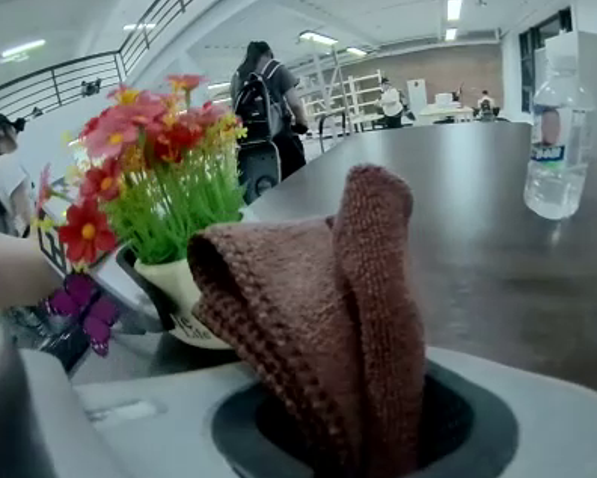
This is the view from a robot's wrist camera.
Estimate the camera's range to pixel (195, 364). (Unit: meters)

Approximately 0.202 meters.

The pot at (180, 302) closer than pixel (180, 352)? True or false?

True.

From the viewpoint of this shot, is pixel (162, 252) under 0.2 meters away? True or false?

True.

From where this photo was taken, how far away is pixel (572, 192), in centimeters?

Approximately 13.6 centimeters.

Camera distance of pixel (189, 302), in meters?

Approximately 0.154 meters.

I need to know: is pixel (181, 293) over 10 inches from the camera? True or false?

False.

